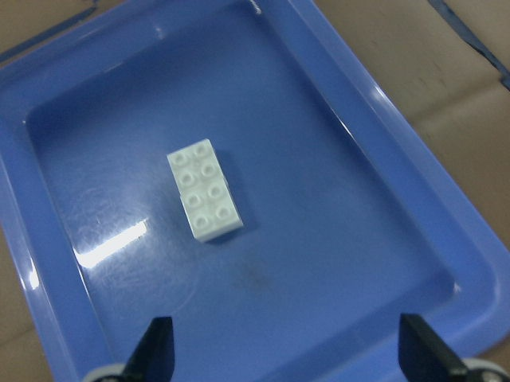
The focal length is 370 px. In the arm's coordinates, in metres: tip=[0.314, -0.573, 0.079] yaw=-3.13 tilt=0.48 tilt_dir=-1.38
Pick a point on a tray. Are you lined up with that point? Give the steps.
Tray: at (360, 235)
Where the gripper would land: (288, 326)
Gap right in the picture: about 0.051 m
Gap up in the picture: about 0.056 m
Picture right, in the arm's axes = (cos(yaw), sin(yaw)) = (cos(-3.13), sin(-3.13)) = (-1.000, -0.012)
Picture up, in the arm's axes = (-sin(yaw), cos(yaw)) = (0.012, -1.000)
Move = gap right * picture right + gap up * picture up = 0.051 * (-1.000, -0.012) + 0.056 * (0.012, -1.000) = (-0.050, -0.057) m
Goal = tip + move = (0.314, -0.573) + (-0.050, -0.057) = (0.264, -0.630) m
Distance to move = sqrt((-0.050)^2 + (-0.057)^2) = 0.076 m
Lined up (within 0.02 m)? 0.076 >= 0.02, so no
